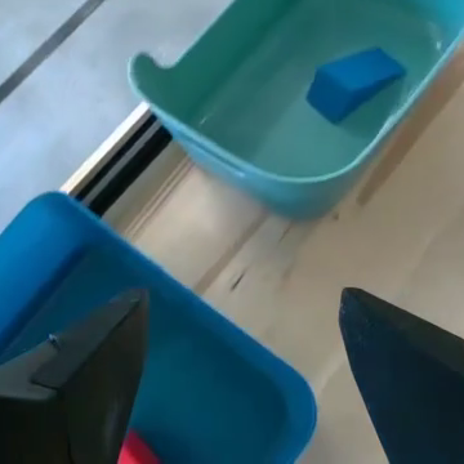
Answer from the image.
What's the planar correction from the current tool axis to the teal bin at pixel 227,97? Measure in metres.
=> left: 0.001 metres; up: 0.046 metres
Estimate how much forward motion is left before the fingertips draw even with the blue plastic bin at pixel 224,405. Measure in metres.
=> 0.091 metres
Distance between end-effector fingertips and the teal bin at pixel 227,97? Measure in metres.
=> 0.229 metres
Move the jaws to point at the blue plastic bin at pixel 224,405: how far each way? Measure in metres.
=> left: 0.005 metres; down: 0.114 metres
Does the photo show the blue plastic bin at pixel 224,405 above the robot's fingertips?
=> no
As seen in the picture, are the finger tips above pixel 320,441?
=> yes
